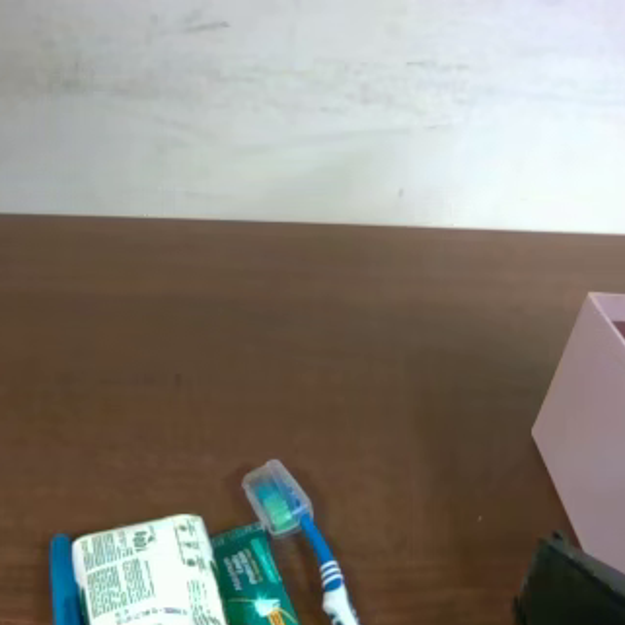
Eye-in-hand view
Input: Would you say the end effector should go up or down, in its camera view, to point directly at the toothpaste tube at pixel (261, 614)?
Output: down
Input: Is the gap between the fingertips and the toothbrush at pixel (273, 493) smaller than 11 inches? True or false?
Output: true
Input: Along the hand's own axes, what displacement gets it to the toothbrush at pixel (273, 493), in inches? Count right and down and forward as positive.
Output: (+1.0, +4.8, +6.8)
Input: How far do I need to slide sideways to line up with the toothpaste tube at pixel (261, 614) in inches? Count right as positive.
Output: +0.6
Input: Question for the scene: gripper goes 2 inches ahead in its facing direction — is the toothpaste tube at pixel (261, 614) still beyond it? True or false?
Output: true
